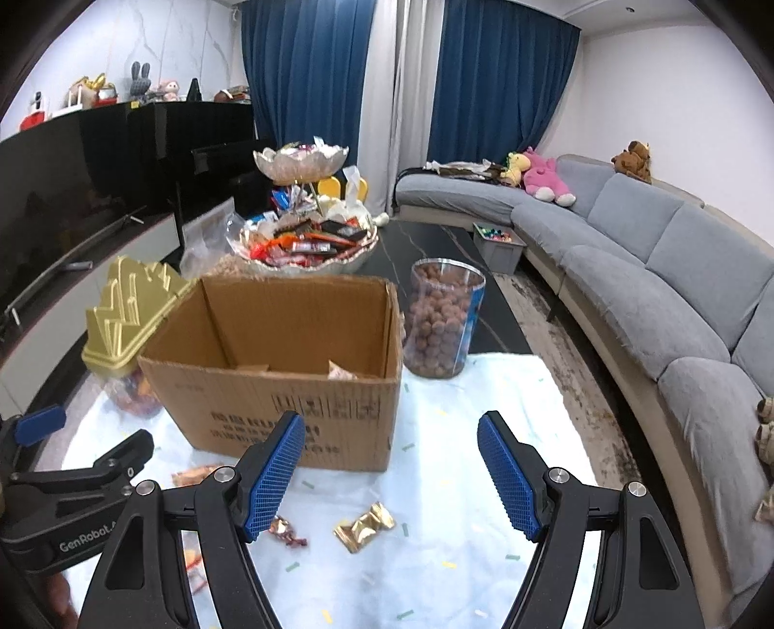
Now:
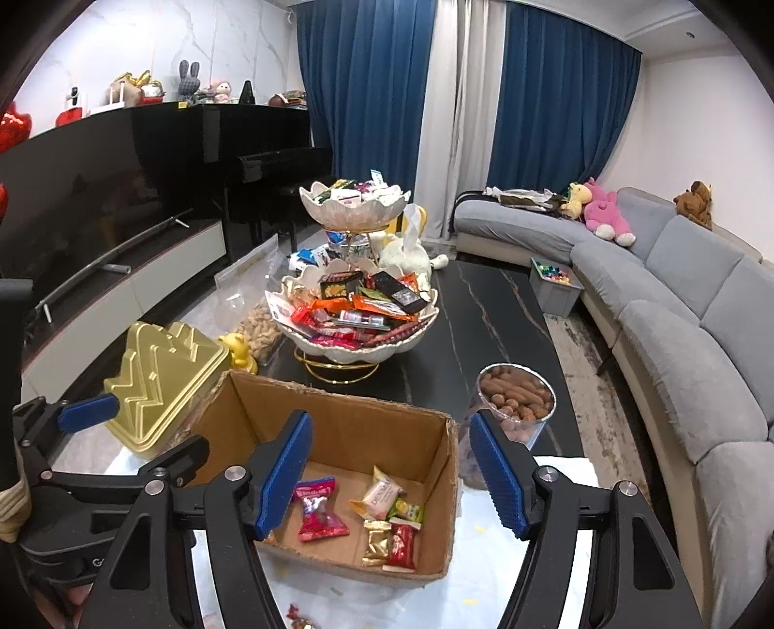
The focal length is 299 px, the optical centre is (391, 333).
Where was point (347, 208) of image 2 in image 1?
[295, 161]
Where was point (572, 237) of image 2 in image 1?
[511, 200]
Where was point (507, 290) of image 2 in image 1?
[447, 239]
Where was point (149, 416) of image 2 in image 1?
[126, 335]
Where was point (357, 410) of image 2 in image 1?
[310, 287]
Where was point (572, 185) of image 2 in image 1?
[510, 155]
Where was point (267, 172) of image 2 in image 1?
[214, 166]
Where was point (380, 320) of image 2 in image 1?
[327, 245]
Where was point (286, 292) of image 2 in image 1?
[244, 239]
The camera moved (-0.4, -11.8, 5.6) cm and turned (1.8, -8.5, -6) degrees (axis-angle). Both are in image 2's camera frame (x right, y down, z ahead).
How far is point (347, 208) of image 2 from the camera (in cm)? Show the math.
Match in image 1: (295, 161)
Lens distortion: too large to triangulate
Estimated depth ≈ 42.6 cm
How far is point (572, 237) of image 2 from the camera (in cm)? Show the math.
Match in image 1: (511, 200)
Lens distortion: too large to triangulate
Estimated depth ≈ 151.0 cm
